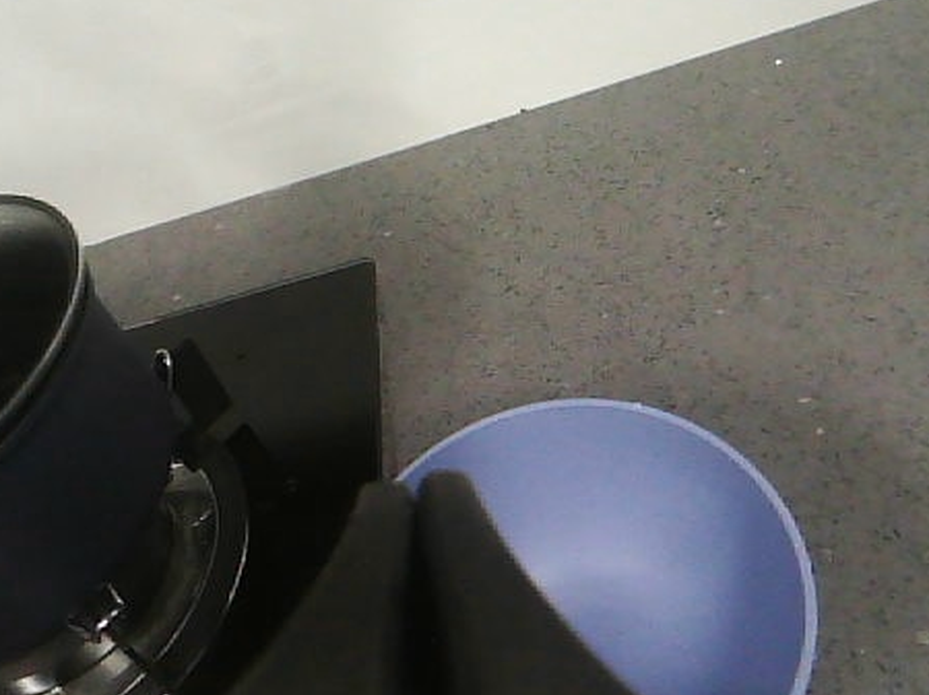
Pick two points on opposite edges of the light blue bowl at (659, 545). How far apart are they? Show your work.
True size ≈ 13.2 cm
Opposite edges: (509, 412), (807, 682)
Size in pixels = √((807 − 509)² + (682 − 412)²) = 402 px
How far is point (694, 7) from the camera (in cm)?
60.3
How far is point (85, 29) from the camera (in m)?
0.570
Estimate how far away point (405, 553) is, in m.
0.094
